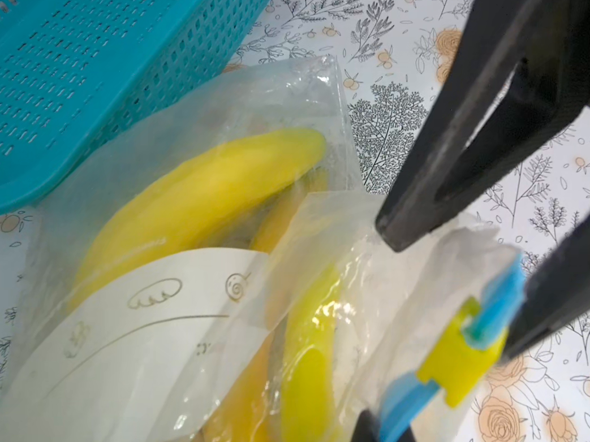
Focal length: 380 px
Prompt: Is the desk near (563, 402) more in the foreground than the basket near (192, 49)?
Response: Yes

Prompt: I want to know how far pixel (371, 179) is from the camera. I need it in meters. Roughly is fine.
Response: 0.30 m

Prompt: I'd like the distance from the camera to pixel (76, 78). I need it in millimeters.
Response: 378 mm

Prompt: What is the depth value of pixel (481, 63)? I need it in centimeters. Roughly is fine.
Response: 7 cm

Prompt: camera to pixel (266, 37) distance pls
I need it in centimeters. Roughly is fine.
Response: 38 cm

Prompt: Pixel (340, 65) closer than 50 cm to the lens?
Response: Yes

